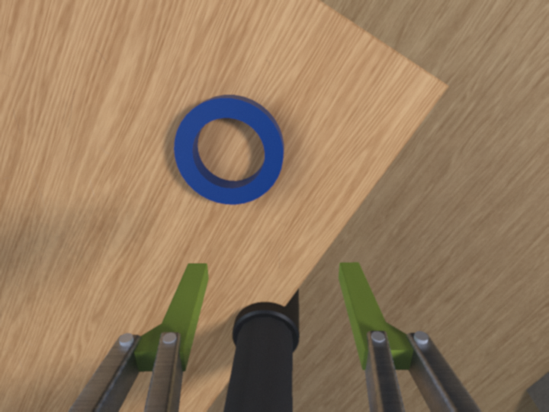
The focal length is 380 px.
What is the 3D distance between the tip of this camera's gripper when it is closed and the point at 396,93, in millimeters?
282

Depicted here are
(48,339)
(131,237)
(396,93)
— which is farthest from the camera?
(48,339)

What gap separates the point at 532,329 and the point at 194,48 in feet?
5.52

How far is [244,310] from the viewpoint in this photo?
50.3 centimetres

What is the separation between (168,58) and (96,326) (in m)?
0.38

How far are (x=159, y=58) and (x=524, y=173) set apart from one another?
1262mm

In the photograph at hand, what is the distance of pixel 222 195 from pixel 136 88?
14.3cm

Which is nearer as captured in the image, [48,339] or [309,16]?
[309,16]

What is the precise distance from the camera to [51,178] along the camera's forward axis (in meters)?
0.45

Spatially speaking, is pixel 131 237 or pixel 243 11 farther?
pixel 131 237

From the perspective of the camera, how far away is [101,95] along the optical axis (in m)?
0.40

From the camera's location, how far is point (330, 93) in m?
0.39

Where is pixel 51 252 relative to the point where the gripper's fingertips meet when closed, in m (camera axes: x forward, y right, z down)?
(0.308, -0.286, 0.029)

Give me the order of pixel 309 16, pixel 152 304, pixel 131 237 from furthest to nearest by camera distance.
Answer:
pixel 152 304
pixel 131 237
pixel 309 16

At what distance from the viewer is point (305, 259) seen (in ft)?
1.55

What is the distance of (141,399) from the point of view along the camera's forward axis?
0.59 m

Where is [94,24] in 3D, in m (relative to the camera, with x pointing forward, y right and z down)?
(0.375, -0.177, -0.180)

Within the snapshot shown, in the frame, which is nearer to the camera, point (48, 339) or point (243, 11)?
point (243, 11)

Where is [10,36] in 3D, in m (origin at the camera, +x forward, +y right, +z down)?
(0.384, -0.267, -0.171)

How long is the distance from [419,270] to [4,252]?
1286 mm

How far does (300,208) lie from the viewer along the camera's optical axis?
44.5 centimetres

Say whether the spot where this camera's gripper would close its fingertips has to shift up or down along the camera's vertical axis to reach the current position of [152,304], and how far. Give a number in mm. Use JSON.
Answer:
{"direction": "down", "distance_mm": 103}

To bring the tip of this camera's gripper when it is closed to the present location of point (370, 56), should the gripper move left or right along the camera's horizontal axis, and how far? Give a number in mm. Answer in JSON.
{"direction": "right", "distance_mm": 95}

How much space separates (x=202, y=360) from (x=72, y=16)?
457mm

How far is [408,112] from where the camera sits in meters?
0.40

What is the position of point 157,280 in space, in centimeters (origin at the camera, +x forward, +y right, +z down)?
(49.7, -15.3, 9.7)

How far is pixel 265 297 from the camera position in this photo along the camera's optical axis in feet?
1.64
